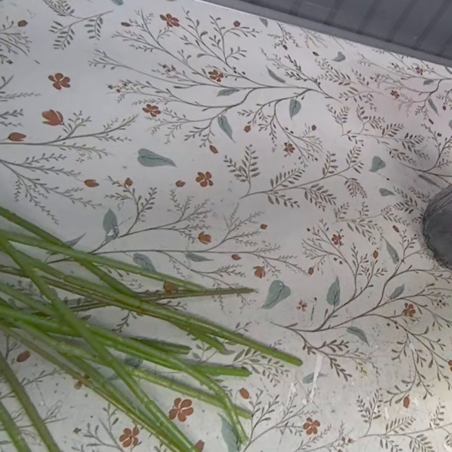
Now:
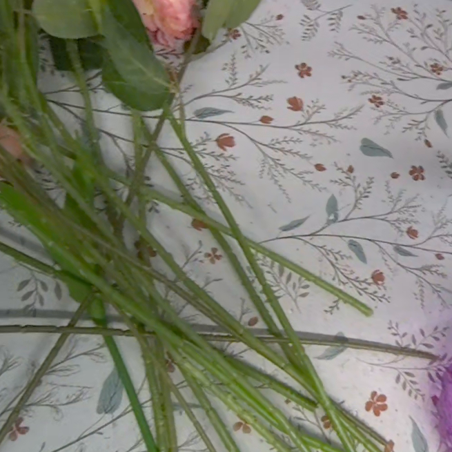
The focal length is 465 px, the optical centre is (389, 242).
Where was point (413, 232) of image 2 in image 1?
[205, 238]
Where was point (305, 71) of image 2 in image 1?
[62, 82]
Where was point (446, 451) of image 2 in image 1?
[262, 433]
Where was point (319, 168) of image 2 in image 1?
[91, 184]
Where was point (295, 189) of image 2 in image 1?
[62, 209]
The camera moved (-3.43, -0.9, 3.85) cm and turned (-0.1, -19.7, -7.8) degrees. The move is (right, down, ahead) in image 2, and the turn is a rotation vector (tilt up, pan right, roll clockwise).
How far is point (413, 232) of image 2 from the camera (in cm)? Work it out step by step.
In image 1: (205, 238)
Lens distortion: small
Without the rotation = (205, 238) rotated by (0.1, 19.7, 7.8) degrees = (375, 225)
Disparity in x = 375 − 413 = -38 px
Pixels from centre = 375 − 389 = -14 px
Depth = (focal length × move right − pixels from centre × move ahead) ÷ disparity = (465 × (-3.43) − (-14) × 3.85) ÷ (-38) = (-1594.95 − (-53.9)) ÷ (-38) = -1541.05 ÷ (-38) = 40.6 cm
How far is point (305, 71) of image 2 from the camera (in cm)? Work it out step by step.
In image 1: (62, 82)
Lens distortion: small, but non-square pixels can throw off triangulation
Depth ≈ 44.2 cm
